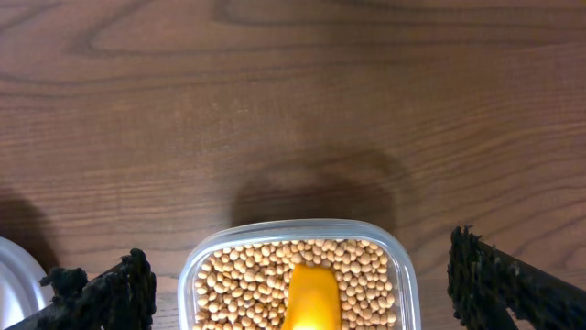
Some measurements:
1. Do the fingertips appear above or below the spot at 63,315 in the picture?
The fingertips appear above the spot at 63,315 in the picture.
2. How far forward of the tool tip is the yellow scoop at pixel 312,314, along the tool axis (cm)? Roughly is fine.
6 cm or so.
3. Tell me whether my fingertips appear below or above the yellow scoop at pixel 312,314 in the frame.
In the frame, the fingertips are above the yellow scoop at pixel 312,314.
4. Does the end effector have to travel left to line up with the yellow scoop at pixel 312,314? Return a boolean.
false
